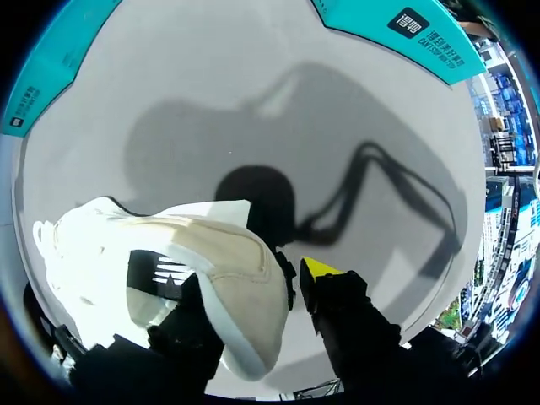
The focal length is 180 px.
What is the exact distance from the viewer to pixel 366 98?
0.165 meters

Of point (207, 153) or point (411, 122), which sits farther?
point (411, 122)

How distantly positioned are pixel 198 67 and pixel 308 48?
12.4cm

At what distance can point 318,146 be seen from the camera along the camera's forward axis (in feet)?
0.523

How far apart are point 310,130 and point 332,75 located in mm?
78

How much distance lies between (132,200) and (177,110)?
9.8 cm

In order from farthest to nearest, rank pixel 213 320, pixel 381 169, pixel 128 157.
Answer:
1. pixel 381 169
2. pixel 128 157
3. pixel 213 320

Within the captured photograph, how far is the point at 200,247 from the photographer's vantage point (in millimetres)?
71

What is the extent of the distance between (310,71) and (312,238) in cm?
17.2

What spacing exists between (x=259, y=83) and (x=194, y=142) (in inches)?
3.24

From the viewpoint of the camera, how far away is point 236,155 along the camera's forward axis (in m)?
0.149

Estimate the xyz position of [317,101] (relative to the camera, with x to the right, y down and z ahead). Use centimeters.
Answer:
(4.3, -9.2, 15.7)

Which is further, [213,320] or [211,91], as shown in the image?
[211,91]

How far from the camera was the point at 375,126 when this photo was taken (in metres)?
0.168

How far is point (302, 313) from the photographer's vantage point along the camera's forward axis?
0.549ft

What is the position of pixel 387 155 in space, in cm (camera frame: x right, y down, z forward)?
(13.0, -4.5, 17.2)

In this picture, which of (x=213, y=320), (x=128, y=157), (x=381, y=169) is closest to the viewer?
(x=213, y=320)

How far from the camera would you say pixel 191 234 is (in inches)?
2.95

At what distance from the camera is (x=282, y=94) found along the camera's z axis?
15.2 cm

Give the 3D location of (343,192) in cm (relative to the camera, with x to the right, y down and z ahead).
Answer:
(6.8, -0.2, 16.6)

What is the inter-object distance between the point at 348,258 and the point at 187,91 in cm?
23.7

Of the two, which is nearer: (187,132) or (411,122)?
(187,132)

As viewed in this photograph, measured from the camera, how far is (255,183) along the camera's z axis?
153mm
